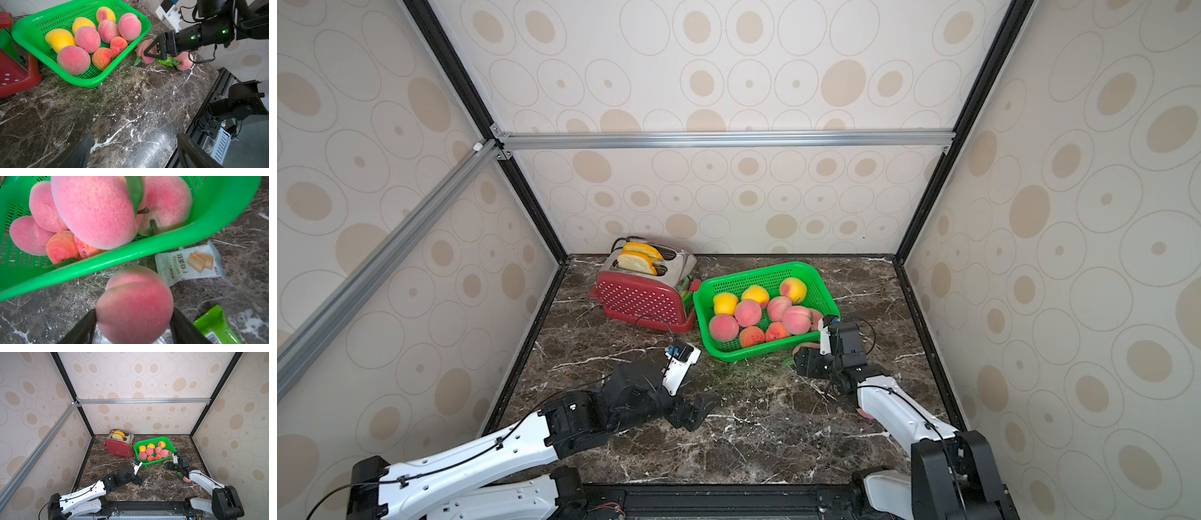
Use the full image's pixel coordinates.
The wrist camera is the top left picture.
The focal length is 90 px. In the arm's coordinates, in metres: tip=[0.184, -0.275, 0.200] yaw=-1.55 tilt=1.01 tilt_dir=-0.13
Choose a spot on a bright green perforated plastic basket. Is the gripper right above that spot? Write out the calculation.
Bright green perforated plastic basket: at (90, 84)
Spot straight below the gripper: (117, 139)
Error right in the picture ≈ -0.076 m
Error up in the picture ≈ 0.100 m
Picture right, in the arm's axes = (cos(yaw), sin(yaw)) = (cos(-1.55), sin(-1.55)) = (0.021, -1.000)
Picture up, in the arm's axes = (-sin(yaw), cos(yaw)) = (1.000, 0.021)
Move = error right × picture right + error up × picture up = -0.076 × (0.021, -1.000) + 0.100 × (1.000, 0.021) = (0.098, 0.078) m
New position = tip + move = (0.184, -0.275) + (0.098, 0.078) = (0.282, -0.197) m
Length of the move = √(0.098² + 0.078²) = 0.125 m
Lined up (within 0.02 m)? 0.125 ≥ 0.02, so no
